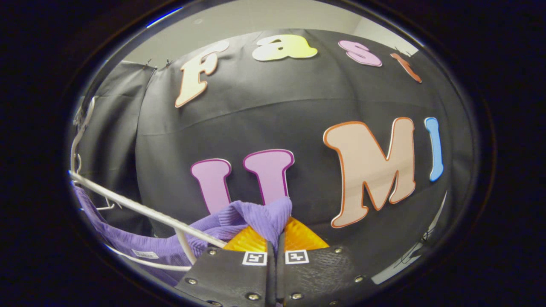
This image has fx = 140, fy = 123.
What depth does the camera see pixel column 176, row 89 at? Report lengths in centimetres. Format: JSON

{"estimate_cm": 40.8}

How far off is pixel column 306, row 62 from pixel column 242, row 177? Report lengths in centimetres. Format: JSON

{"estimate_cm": 47.9}

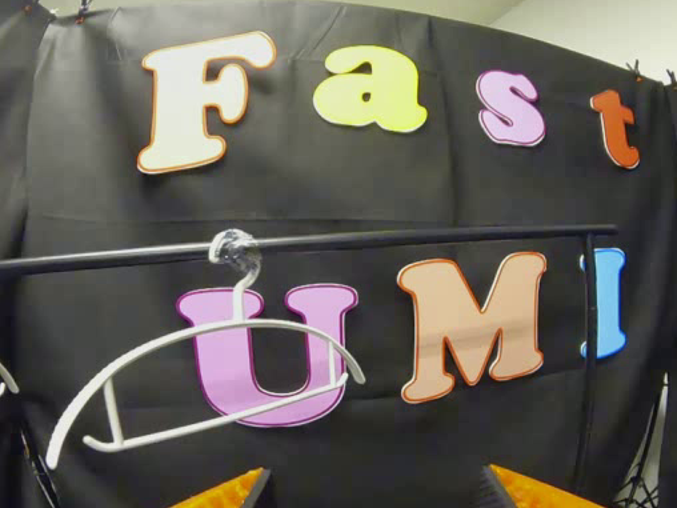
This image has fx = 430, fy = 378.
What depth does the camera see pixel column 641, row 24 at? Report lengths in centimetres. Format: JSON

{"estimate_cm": 106.9}

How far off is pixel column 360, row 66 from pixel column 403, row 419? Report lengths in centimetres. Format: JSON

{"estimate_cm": 78.5}

